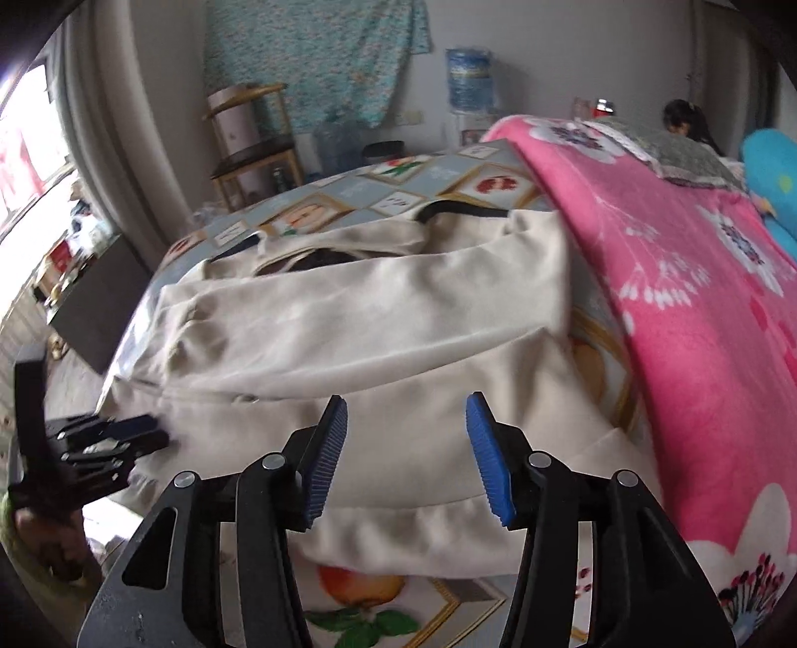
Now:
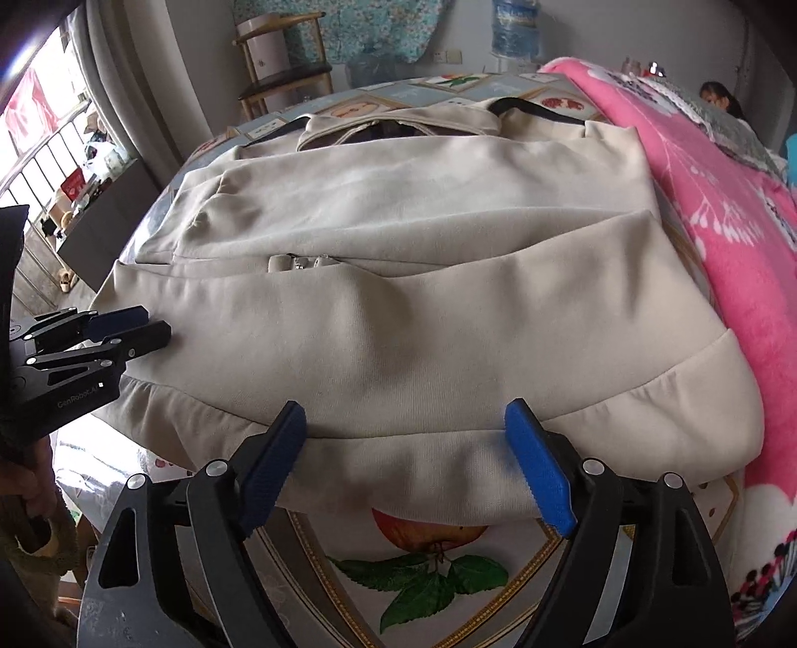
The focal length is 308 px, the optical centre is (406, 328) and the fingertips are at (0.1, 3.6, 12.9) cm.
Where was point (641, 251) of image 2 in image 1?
[535, 366]
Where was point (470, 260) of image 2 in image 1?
[383, 384]
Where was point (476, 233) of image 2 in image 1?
[384, 375]
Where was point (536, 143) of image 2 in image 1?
[456, 253]
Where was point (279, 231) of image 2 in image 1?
[241, 367]
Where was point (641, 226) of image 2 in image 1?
[535, 344]
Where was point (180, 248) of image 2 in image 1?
[166, 376]
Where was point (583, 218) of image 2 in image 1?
[482, 343]
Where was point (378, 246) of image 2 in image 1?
[311, 391]
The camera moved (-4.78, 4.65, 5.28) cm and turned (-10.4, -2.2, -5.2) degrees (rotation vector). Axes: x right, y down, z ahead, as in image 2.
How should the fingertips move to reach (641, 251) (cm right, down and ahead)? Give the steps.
In image 1: (535, 366)
Lens distortion: too large to triangulate
Depth ≈ 13.4 cm
Right of the camera ≈ 13.5 cm
Down from the camera ≈ -4.4 cm
From the fingertips = (right, down, depth) − fingertips = (13.5, -4.4, 13.4) − (0.1, 3.6, 12.9) = (13.4, -8.0, 0.5) cm
Between the fingers? no
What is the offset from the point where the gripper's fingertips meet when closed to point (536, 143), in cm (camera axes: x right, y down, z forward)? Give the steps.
In image 1: (456, 253)
Lens distortion: too large to triangulate
Depth ≈ 22.2 cm
Right of the camera ≈ 11.7 cm
Down from the camera ≈ -16.6 cm
From the fingertips = (right, down, depth) − fingertips = (11.7, -16.6, 22.2) − (0.1, 3.6, 12.9) = (11.6, -20.2, 9.3) cm
Between the fingers? no
